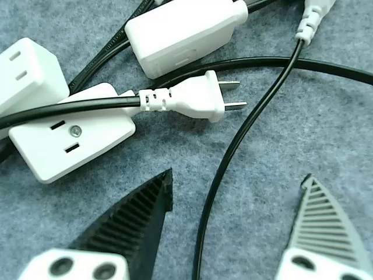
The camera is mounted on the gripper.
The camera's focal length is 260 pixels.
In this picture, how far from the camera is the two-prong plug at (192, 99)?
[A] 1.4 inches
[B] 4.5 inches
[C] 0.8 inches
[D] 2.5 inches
[B] 4.5 inches
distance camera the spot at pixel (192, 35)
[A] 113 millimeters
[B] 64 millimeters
[A] 113 millimeters
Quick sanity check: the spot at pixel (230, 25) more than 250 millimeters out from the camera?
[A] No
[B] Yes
[A] No
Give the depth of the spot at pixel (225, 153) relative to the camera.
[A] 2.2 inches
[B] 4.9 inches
[B] 4.9 inches
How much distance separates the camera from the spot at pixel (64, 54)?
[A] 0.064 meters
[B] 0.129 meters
[B] 0.129 meters
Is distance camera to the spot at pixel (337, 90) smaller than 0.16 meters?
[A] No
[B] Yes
[B] Yes
